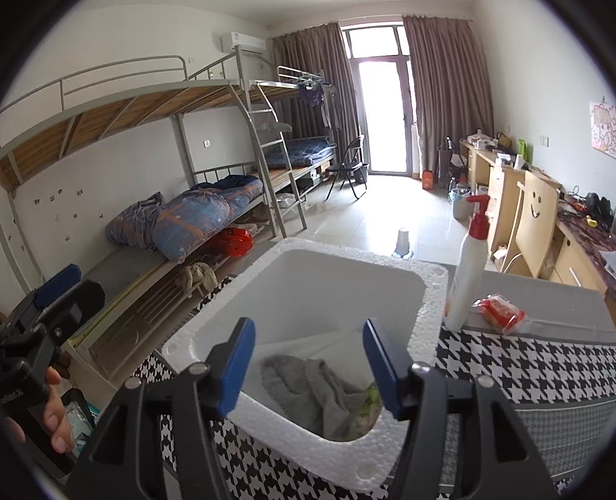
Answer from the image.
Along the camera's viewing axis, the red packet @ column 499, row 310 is 10.9 inches out.
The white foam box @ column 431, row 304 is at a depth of 5.9 inches.
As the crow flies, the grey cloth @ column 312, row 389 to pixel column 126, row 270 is 61.8 inches.
